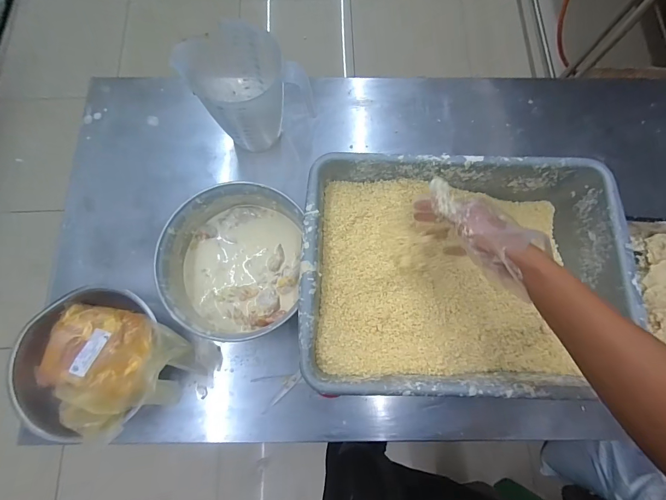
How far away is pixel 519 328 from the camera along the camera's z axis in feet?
1.73

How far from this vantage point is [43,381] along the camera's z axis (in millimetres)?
530

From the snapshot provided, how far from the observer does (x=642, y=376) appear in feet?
0.95

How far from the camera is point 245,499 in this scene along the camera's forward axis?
1.32 m

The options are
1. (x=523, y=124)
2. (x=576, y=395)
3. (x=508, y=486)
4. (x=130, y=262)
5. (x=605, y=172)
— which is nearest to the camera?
(x=576, y=395)

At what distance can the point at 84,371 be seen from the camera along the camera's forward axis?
0.50m

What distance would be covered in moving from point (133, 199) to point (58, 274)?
0.594 ft

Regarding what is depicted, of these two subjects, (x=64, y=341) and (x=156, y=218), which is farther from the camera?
(x=156, y=218)

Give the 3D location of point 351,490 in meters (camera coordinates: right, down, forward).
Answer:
(0.034, 0.428, 0.601)

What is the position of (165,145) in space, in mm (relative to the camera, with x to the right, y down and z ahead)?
(-334, -208, 674)

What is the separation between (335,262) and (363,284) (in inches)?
2.14

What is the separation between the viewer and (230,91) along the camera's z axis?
2.089ft

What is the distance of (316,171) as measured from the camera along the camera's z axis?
0.50 m

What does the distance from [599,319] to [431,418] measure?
13.11 inches

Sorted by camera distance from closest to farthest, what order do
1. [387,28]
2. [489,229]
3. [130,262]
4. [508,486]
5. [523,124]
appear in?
[489,229] < [130,262] < [523,124] < [508,486] < [387,28]

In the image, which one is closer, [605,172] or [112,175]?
[605,172]

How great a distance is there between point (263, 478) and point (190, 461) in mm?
299

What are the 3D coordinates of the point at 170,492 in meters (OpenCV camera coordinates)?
(-0.637, 0.950, 1.321)

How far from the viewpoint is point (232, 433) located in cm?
55.4

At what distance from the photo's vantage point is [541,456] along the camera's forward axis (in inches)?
51.46

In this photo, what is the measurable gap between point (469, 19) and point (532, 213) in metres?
1.71

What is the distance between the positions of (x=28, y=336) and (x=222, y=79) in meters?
0.53

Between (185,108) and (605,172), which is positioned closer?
(605,172)
